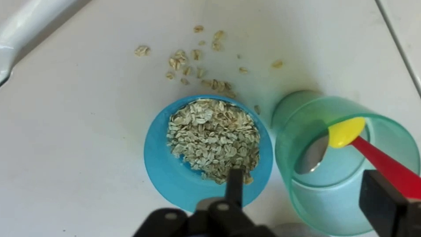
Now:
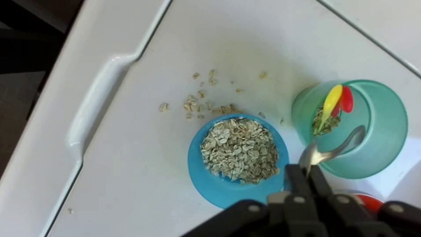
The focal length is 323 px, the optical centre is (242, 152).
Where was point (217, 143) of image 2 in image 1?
[192, 121]
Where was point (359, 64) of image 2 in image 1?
[386, 97]
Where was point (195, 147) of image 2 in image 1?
[164, 116]
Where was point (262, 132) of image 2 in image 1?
[250, 131]
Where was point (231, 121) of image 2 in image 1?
[219, 103]
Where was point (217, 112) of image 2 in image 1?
[206, 85]
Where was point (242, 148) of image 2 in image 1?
[219, 139]
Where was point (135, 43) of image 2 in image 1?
out of view
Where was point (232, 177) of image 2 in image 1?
[193, 166]
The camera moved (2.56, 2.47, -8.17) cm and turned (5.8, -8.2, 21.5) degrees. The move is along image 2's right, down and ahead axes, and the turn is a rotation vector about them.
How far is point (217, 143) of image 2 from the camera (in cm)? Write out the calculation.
Match in image 1: (192, 121)
Lens distortion: small
Without the rotation = (192, 121) rotated by (-5.8, 8.2, -21.5) degrees = (236, 165)
Parallax in y = 165 - 143 = 22 px
Pixels from centre = 165 - 152 = 13 px
Depth = (focal length * move down - pixels from centre * move ahead) / parallax = (323 * 2.47 - 13 * (-8.17)) / 22 = (797.81 - (-106.21)) / 22 = 904.02 / 22 = 41.1 cm
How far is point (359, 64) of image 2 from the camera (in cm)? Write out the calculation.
Match in image 1: (386, 97)
Lens distortion: small
Without the rotation = (386, 97) rotated by (-5.8, 8.2, -21.5) degrees = (414, 67)
Parallax in x = 414 - 359 = 55 px
Pixels from centre = 414 - 242 = 172 px
Depth = (focal length * move right - pixels from centre * move ahead) / parallax = (323 * 2.56 - 172 * (-8.17)) / 55 = (826.88 - (-1405.24)) / 55 = 2232.12 / 55 = 40.6 cm
